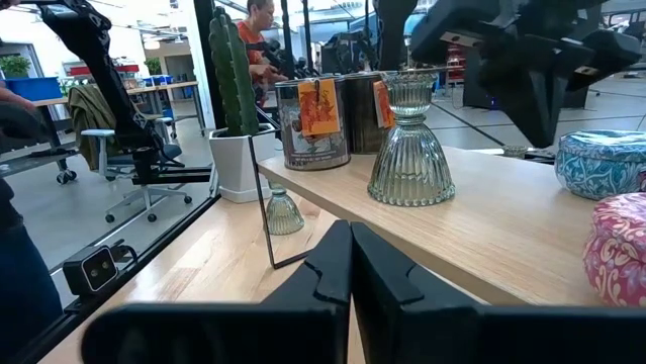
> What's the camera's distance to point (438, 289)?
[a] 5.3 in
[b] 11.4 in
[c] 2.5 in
c
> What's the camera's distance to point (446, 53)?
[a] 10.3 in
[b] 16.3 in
a
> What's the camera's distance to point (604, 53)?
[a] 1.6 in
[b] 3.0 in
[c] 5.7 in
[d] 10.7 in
d
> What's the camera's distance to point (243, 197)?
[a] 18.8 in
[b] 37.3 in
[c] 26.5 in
c
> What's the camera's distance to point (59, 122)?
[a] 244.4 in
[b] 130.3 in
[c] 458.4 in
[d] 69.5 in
b
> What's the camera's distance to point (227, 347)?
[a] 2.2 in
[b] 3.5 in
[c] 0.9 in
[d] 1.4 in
d
